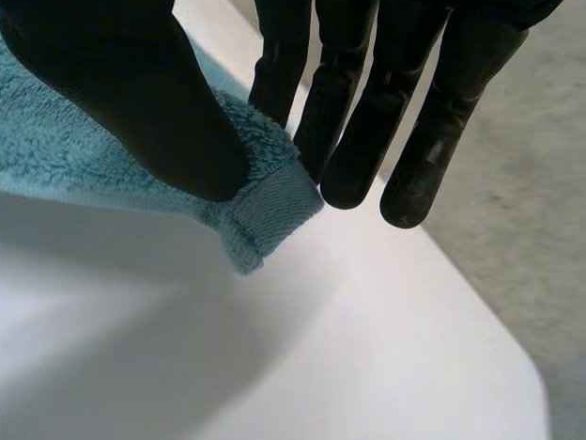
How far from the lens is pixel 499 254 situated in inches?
21.08

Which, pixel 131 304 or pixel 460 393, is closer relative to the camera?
pixel 131 304

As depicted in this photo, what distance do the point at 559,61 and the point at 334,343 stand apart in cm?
44.3

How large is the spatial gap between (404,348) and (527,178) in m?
0.31

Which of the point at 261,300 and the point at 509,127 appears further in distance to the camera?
the point at 509,127

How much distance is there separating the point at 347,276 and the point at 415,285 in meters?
0.12

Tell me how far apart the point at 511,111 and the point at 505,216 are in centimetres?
14.4

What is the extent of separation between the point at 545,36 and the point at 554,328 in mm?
390

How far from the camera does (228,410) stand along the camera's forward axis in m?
0.21

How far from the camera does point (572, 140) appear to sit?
1.517 feet

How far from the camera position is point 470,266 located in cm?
55.9

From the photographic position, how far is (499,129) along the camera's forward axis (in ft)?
1.65

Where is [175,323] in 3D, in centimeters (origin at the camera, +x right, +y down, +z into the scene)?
(-7.1, 6.3, 22.4)

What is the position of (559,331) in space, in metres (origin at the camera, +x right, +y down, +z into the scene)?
(0.372, 0.156, 0.516)

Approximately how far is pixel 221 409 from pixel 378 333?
18.6 centimetres

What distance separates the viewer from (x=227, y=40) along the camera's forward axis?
571 millimetres

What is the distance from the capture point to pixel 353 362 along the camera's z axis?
30.3cm

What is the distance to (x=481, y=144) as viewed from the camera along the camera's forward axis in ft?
1.69

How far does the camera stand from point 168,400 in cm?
19.5

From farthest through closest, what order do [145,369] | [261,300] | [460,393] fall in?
[460,393] > [261,300] > [145,369]

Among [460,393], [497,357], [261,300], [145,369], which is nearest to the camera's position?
[145,369]

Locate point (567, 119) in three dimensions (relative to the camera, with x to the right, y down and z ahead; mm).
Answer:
(345, -126, 461)
